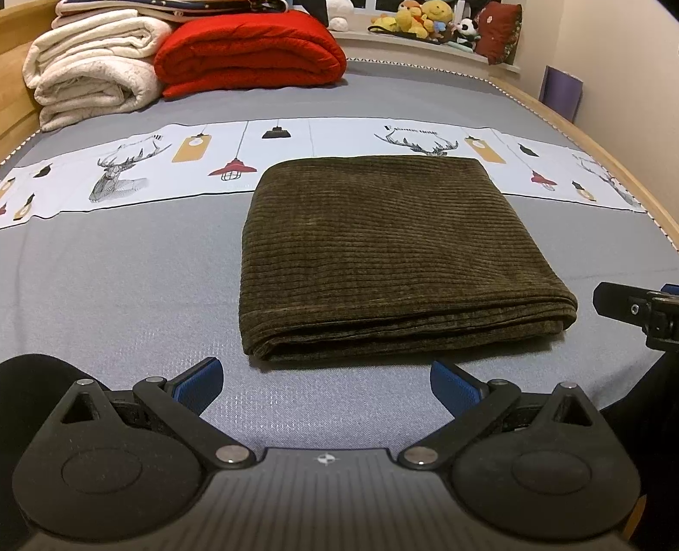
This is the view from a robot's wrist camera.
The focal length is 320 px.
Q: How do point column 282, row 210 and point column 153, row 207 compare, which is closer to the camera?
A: Point column 282, row 210
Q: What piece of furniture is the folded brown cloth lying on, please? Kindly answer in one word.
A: Bed
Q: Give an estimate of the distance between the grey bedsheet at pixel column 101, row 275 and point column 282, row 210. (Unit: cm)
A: 24.2 cm
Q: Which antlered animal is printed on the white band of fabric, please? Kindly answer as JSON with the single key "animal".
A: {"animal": "deer"}
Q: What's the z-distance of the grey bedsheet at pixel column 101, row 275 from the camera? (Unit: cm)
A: 31.3 cm
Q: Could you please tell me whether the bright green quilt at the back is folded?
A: It's folded, but red, not green.
